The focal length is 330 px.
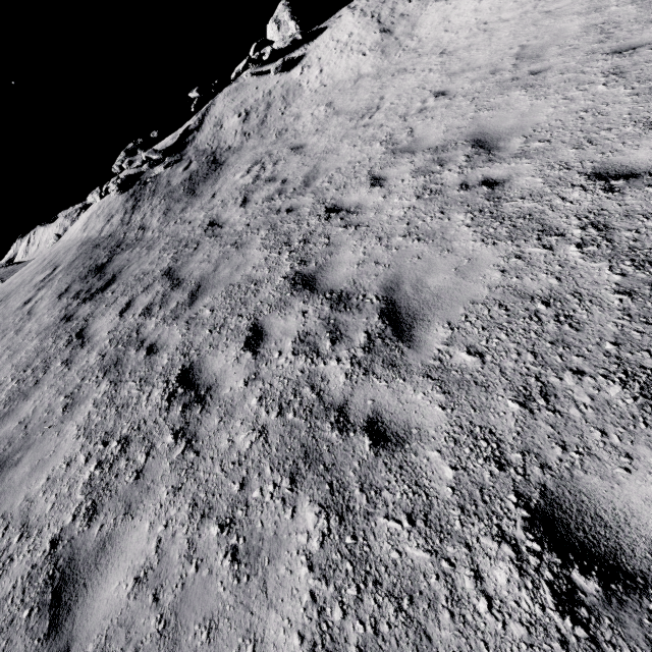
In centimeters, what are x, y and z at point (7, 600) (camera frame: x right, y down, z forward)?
(-290, 250, 297)

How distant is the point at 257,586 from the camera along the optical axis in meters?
2.30

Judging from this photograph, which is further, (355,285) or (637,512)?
(355,285)

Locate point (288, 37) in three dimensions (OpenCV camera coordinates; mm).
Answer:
(-1976, -15352, 17328)

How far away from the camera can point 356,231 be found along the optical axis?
17.9ft

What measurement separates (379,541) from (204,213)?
9.89 meters

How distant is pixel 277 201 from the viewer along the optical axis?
317 inches

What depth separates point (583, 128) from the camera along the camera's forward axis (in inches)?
187

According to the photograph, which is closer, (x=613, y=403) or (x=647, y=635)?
(x=647, y=635)

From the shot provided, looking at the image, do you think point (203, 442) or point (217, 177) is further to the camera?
point (217, 177)

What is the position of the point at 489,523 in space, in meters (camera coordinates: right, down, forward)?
(1.04, 1.25, 2.07)

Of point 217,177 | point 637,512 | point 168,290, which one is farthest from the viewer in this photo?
point 217,177

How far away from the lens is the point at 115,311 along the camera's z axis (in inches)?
276

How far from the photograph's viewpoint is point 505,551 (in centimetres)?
194

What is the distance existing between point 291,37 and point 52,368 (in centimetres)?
1986

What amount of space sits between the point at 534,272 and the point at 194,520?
401 cm

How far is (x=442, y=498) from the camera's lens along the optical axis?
226 cm

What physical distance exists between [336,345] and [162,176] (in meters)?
14.2

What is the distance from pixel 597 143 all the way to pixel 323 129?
27.8 feet

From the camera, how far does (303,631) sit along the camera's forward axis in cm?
203

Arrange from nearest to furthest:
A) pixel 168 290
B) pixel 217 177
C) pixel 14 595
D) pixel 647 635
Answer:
pixel 647 635 → pixel 14 595 → pixel 168 290 → pixel 217 177

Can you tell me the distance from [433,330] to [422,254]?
1401mm

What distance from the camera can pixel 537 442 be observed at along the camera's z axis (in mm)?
2275
